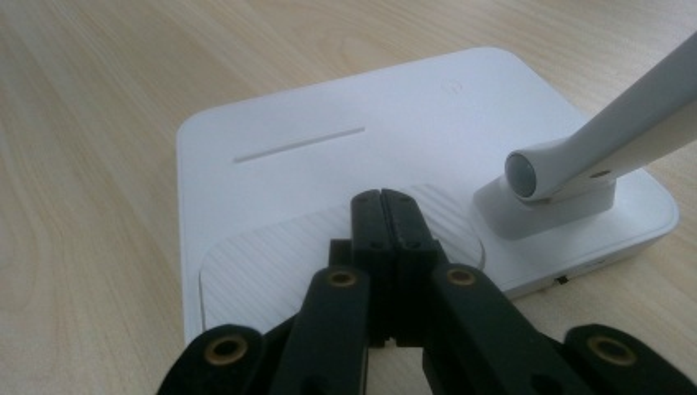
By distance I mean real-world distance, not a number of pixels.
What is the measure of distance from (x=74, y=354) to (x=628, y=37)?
1.039 feet

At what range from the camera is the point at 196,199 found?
0.433 ft

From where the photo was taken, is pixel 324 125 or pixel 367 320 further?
pixel 324 125

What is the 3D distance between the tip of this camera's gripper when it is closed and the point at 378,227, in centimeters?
2.4

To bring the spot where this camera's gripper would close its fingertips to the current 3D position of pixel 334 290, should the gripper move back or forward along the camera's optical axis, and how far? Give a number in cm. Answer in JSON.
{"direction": "back", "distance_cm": 4.5}

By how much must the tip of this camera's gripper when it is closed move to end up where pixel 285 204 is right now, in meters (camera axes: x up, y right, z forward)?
(0.004, -0.031, 0.014)

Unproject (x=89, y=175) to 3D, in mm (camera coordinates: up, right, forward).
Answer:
(10, -118, 162)

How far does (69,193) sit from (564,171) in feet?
0.621

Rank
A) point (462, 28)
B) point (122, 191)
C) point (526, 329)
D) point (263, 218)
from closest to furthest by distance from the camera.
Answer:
point (526, 329) → point (263, 218) → point (122, 191) → point (462, 28)

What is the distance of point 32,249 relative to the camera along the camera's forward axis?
14.2 centimetres

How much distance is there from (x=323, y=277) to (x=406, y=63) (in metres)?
0.147

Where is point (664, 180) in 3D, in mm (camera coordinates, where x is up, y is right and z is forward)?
(7, 138, 154)

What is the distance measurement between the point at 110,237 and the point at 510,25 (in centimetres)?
24.8

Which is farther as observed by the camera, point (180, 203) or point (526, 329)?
point (180, 203)

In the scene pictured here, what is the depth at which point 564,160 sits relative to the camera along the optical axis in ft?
0.281

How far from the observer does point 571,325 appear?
0.121 m

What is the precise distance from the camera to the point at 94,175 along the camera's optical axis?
0.532 ft

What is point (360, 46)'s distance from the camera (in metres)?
0.214

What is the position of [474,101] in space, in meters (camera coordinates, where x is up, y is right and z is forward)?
(0.045, 0.060, 0.169)

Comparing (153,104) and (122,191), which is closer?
(122,191)

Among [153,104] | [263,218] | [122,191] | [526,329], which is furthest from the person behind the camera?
[153,104]

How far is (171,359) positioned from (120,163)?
0.097m

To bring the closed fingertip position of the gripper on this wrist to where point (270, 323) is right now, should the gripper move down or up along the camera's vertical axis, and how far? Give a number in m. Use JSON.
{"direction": "down", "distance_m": 0.025}

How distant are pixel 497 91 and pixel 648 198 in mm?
78

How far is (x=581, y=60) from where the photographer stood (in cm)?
20.3

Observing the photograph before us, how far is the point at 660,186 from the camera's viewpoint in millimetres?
124

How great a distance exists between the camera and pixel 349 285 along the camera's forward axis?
6.9cm
